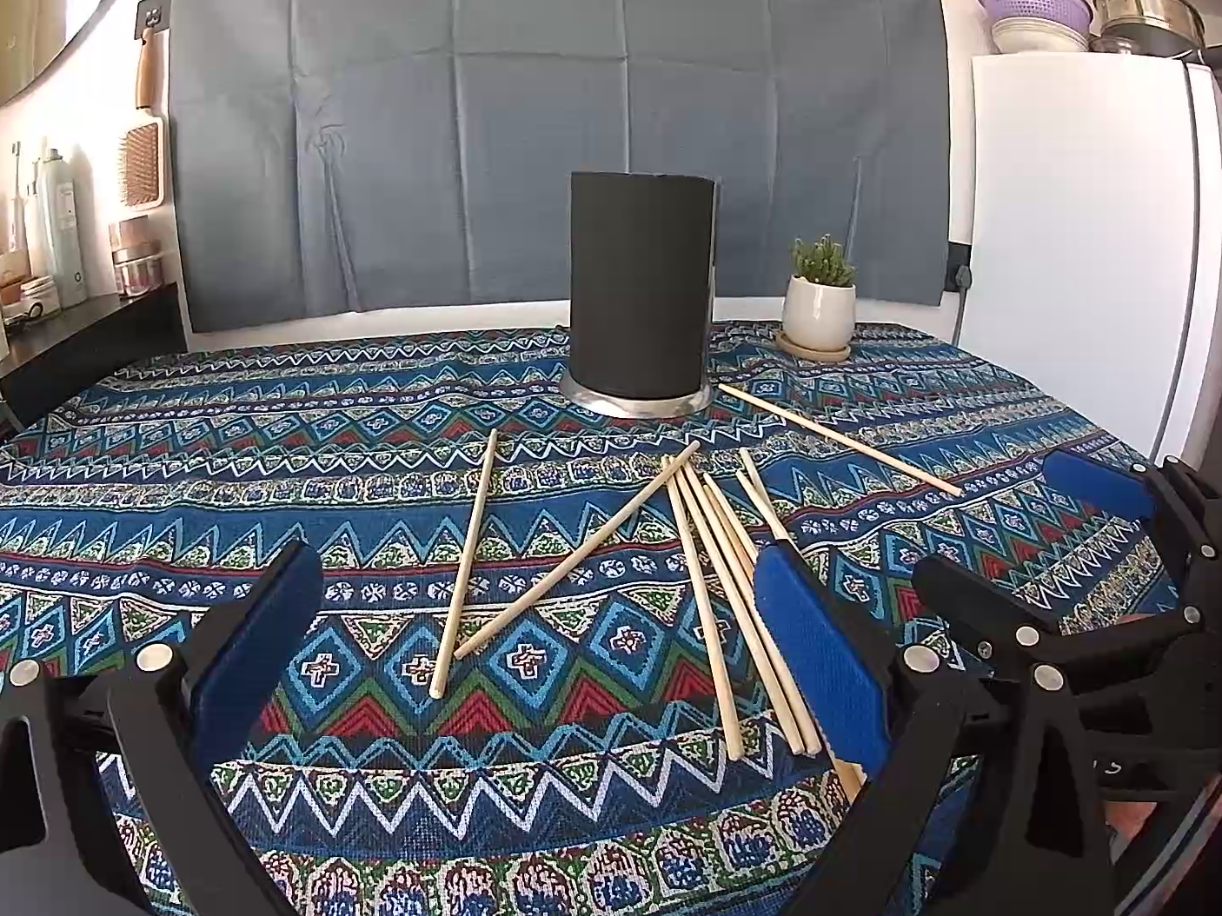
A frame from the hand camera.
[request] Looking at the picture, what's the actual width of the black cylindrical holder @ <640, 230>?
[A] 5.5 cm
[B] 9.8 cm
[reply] [B]
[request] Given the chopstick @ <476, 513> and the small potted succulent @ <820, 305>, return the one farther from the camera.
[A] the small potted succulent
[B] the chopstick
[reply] [A]
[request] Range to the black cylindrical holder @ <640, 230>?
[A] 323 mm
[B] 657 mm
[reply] [A]
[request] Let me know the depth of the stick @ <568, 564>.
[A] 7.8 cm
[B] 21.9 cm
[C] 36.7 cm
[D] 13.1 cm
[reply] [B]
